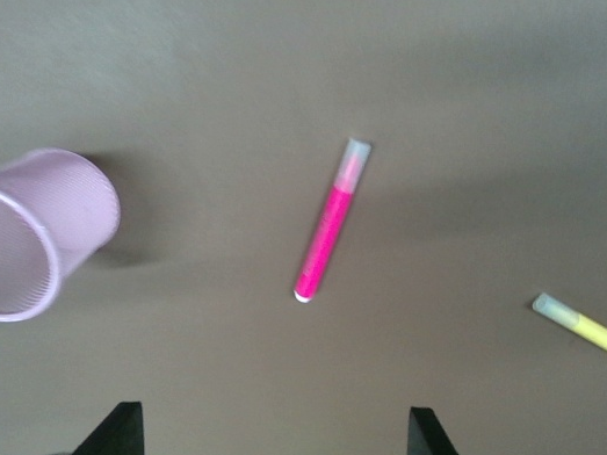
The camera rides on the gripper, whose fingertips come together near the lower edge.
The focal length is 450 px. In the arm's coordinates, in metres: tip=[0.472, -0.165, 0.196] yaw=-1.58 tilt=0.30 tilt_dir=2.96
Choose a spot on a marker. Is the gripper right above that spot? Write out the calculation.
Marker: at (327, 230)
Going straight down, the gripper lands at: (303, 243)
Error right in the image ≈ 0.019 m
Error up in the image ≈ 0.014 m
Image right, in the arm's axes = (cos(yaw), sin(yaw)) = (cos(-1.58), sin(-1.58)) = (-0.009, -1.000)
Image up, in the arm's axes = (-sin(yaw), cos(yaw)) = (1.000, -0.009)
Move = error right × image right + error up × image up = 0.019 × (-0.009, -1.000) + 0.014 × (1.000, -0.009) = (0.014, -0.019) m
New position = tip + move = (0.472, -0.165) + (0.014, -0.019) = (0.486, -0.184) m
Length of the move = √(0.014² + (-0.019)²) = 0.024 m
Lined up (within 0.02 m)? 0.024 ≥ 0.02, so no
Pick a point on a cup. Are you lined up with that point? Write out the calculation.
Cup: at (11, 230)
Going straight down, the gripper lands at: (303, 243)
Error right in the image ≈ -0.218 m
Error up in the image ≈ 0.022 m
Image right, in the arm's axes = (cos(yaw), sin(yaw)) = (cos(-1.58), sin(-1.58)) = (-0.009, -1.000)
Image up, in the arm's axes = (-sin(yaw), cos(yaw)) = (1.000, -0.009)
Move = error right × image right + error up × image up = -0.218 × (-0.009, -1.000) + 0.022 × (1.000, -0.009) = (0.024, 0.218) m
New position = tip + move = (0.472, -0.165) + (0.024, 0.218) = (0.496, 0.053) m
Length of the move = √(0.024² + 0.218²) = 0.219 m
Lined up (within 0.02 m)? 0.219 ≥ 0.02, so no
